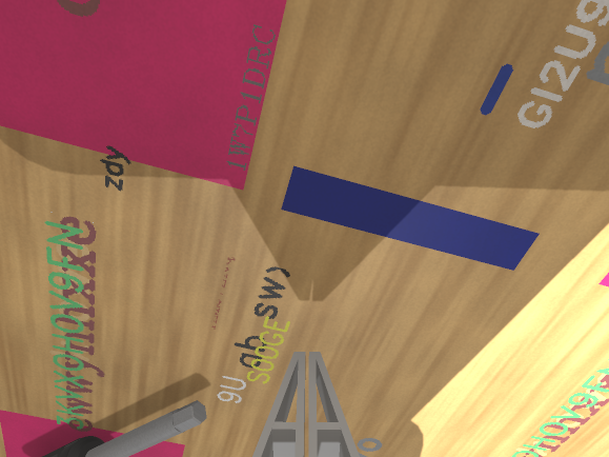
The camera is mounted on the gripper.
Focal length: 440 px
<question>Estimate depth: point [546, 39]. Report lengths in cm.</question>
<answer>10.1 cm</answer>
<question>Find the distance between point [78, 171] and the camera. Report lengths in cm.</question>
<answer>12.4 cm</answer>
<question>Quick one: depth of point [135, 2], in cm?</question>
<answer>10.0 cm</answer>
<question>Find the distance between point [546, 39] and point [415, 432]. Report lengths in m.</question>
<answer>0.154 m</answer>
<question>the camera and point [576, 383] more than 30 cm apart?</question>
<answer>no</answer>
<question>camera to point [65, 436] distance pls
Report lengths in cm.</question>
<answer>19.7 cm</answer>
